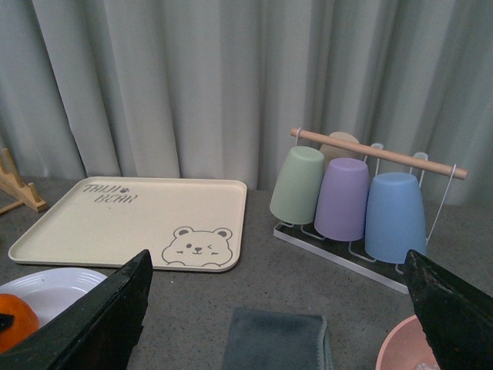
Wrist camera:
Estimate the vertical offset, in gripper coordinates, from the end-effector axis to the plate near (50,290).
26.1 centimetres down
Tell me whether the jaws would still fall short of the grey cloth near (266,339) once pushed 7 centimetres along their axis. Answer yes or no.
Yes
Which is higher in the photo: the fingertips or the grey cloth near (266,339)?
The fingertips
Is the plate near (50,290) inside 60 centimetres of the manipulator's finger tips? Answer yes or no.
Yes
